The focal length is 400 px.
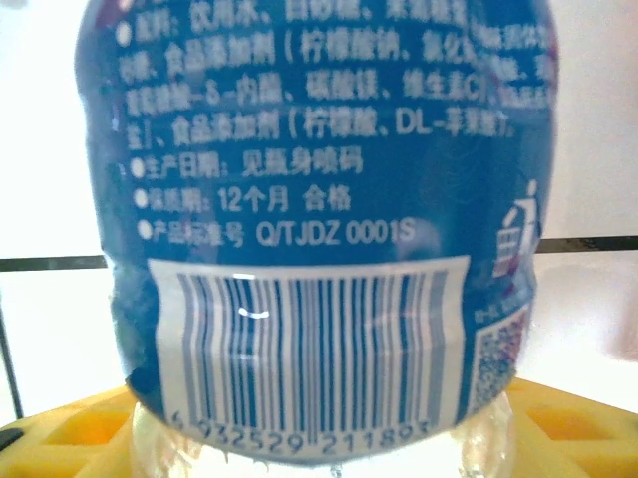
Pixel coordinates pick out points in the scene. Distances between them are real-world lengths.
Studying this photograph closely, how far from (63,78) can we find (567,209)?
0.450 ft

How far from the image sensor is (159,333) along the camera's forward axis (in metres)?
0.06

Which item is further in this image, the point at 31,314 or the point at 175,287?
the point at 31,314

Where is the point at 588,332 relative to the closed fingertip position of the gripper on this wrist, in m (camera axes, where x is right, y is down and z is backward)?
(0.073, -0.010, -0.016)

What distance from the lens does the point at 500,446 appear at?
2.56 inches

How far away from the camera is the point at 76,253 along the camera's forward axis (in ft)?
0.37

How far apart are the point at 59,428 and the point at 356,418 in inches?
1.91

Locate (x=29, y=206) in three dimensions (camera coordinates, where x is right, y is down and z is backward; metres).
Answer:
(-0.082, -0.010, -0.110)

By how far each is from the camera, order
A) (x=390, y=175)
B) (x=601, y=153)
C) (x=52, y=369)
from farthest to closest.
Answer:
(x=52, y=369), (x=601, y=153), (x=390, y=175)

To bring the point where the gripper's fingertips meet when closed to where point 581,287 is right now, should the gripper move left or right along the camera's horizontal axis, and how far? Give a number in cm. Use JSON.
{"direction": "right", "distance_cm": 7.0}

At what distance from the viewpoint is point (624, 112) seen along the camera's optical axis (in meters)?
0.10

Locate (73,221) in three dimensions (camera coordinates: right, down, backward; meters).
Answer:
(-0.069, -0.006, -0.110)

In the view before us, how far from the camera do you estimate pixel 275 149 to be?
0.06m

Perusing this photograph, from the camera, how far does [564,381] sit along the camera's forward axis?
0.369 feet

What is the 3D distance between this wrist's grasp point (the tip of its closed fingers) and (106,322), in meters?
0.07

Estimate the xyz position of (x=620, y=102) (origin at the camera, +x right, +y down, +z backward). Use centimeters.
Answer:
(7.5, -3.5, -9.7)

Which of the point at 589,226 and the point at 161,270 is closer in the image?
the point at 161,270

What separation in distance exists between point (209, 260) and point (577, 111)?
0.10m

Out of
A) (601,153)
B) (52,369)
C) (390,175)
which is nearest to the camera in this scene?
(390,175)

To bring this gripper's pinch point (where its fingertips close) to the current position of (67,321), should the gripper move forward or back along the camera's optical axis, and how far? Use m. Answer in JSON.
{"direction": "forward", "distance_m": 0.024}

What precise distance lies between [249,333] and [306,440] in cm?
1.9

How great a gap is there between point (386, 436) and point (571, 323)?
0.08 metres

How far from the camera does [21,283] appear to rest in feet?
0.38

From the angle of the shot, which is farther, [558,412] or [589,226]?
[589,226]

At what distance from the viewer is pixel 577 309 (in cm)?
10.8

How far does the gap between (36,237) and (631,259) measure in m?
0.17

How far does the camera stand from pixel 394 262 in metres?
0.06
